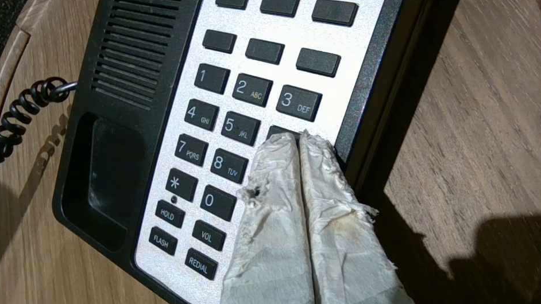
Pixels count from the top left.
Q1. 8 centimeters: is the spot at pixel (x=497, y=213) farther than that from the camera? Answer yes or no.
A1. yes

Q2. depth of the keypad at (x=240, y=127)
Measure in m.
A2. 0.140 meters

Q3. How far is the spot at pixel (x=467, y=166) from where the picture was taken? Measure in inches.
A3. 5.5 inches

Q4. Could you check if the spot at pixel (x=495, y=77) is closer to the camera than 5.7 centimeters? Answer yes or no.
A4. no

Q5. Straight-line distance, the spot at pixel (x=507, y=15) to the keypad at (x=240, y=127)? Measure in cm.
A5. 11.2 centimeters

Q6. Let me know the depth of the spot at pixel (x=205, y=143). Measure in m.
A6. 0.148 meters

